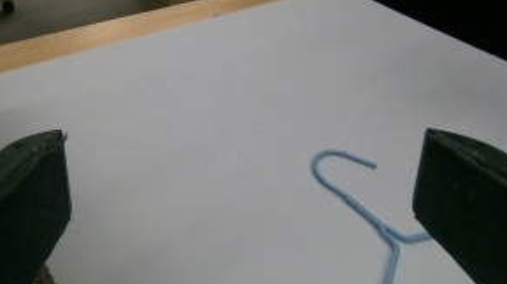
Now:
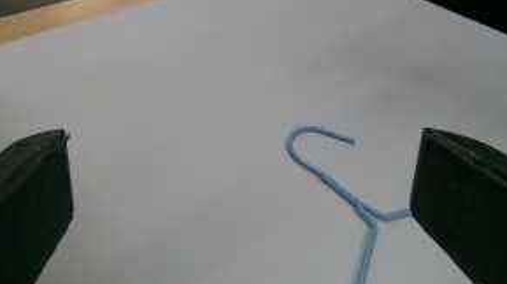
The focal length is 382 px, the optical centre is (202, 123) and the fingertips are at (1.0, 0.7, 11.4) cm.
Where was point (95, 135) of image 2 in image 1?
[129, 149]
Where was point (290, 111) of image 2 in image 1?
[313, 135]
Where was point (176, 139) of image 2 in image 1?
[205, 156]
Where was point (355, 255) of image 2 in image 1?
[378, 274]
